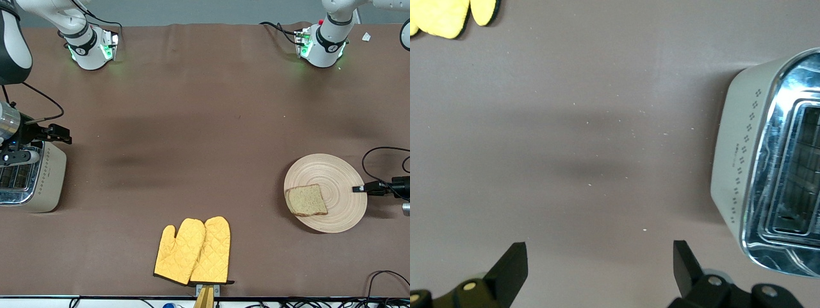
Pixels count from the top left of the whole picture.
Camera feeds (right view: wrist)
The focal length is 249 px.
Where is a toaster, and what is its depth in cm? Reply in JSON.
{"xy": [769, 173], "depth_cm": 26.1}
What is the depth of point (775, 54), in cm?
39.0
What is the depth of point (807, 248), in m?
0.272
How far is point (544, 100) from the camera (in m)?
0.461
